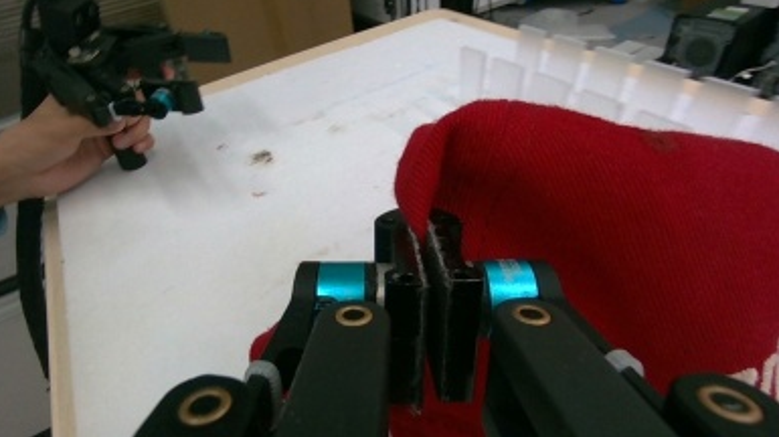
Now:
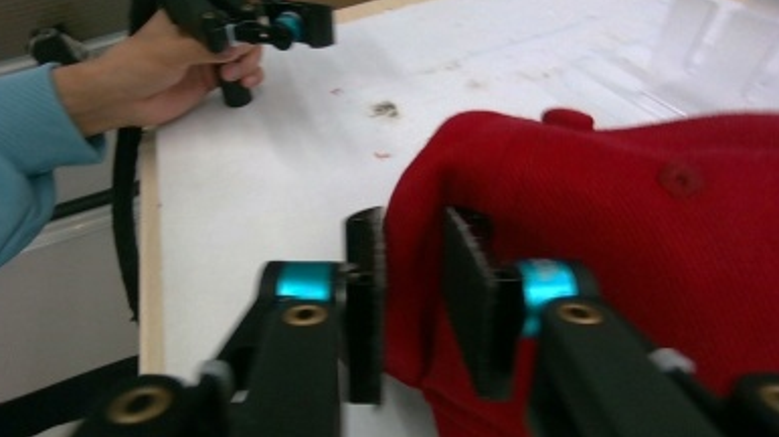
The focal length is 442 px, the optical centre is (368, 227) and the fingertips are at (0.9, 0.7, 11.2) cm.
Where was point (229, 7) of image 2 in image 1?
[110, 89]
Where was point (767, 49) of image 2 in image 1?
[518, 80]
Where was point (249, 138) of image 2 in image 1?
[145, 195]
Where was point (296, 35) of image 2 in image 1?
[168, 106]
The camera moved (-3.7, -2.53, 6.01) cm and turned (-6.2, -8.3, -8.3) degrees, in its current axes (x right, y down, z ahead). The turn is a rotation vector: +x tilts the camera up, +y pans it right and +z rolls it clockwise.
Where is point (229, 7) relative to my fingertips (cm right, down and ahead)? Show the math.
In image 1: (110, 89)
Lens distortion: small, but the point shifts too little to triangulate reliably
Estimated depth: about 25.4 cm
Right of the camera: about -8.0 cm
Down from the camera: about -12.8 cm
Offset = (right, down, depth) - fingertips = (-8.0, -12.8, 25.4) - (0.9, 0.7, 11.2) = (-8.9, -13.5, 14.2) cm
Between the fingers? no
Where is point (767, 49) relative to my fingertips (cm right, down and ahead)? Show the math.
In image 1: (518, 80)
Lens distortion: small
Without the rotation = (518, 80) rotated by (6.2, 8.3, 8.3) degrees = (628, 44)
Shift in x = 628 - 767 = -139 px
Pixels from centre = 628 - 368 = 260 px
Depth = (focal length * move right - pixels from centre * move ahead) / shift = (442 * (-3.7) - 260 * 6.01) / (-139) = (-1635.4 - 1562.6) / (-139) = -3198 / (-139) = 23.0 cm
Right of the camera: about 21.0 cm
Down from the camera: about -9.4 cm
Offset = (right, down, depth) - fingertips = (21.0, -9.4, 23.0) - (0.9, 0.7, 11.2) = (20.1, -10.1, 11.8) cm
Between the fingers? no
